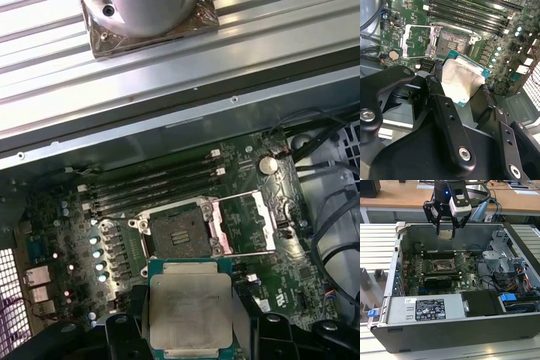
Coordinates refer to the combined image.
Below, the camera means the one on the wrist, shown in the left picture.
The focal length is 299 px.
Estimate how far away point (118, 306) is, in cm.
31.5
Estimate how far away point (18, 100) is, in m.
0.37
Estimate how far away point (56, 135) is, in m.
0.18
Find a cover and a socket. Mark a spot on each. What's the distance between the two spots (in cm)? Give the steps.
Cover: pixel (254, 222), depth ≈ 32.6 cm
Socket: pixel (177, 235), depth ≈ 32.3 cm
Difference in the image plane ≈ 8.6 cm
Depth difference = 32.6 - 32.3 = 0.3 cm
Distance = √(difference in the image plane² + depth difference²) = √(8.6² + 0.3²) = 8.6 cm
